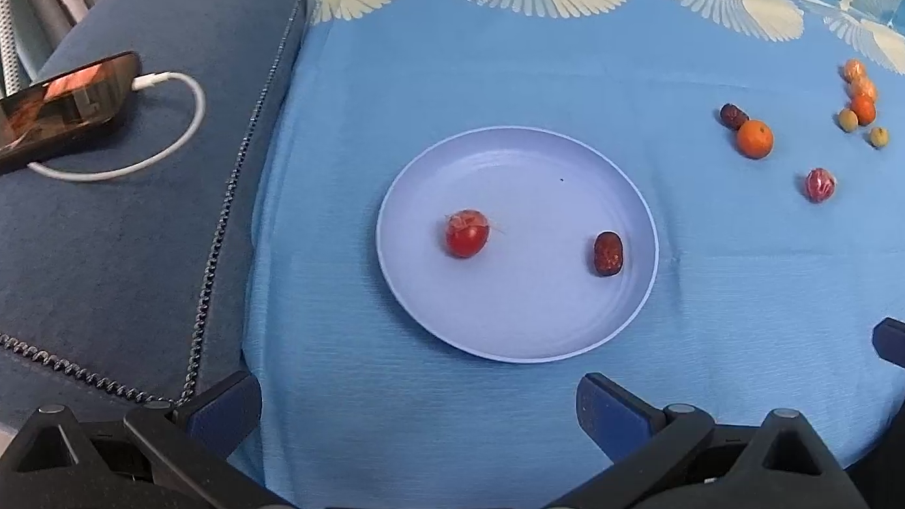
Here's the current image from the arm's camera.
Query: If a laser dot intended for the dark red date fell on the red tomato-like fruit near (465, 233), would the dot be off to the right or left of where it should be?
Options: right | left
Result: left
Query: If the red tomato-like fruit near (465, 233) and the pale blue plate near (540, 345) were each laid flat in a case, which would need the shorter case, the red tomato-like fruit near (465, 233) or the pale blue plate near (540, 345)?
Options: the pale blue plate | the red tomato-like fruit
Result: the red tomato-like fruit
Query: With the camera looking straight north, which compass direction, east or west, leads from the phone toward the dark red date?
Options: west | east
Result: east
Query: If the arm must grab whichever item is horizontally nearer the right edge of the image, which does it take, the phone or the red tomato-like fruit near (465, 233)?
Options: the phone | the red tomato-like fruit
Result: the red tomato-like fruit
